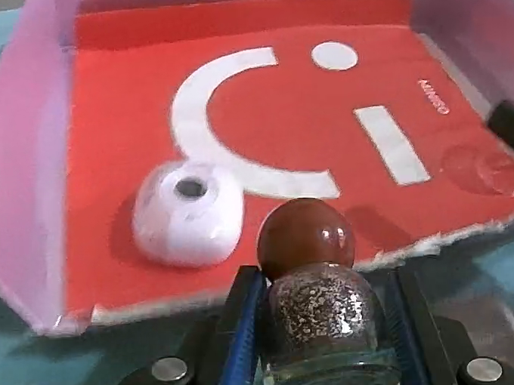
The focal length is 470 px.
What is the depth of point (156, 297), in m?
0.174
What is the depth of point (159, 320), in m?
0.171
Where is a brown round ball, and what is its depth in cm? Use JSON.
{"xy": [304, 229], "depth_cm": 11.2}
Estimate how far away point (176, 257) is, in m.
0.173
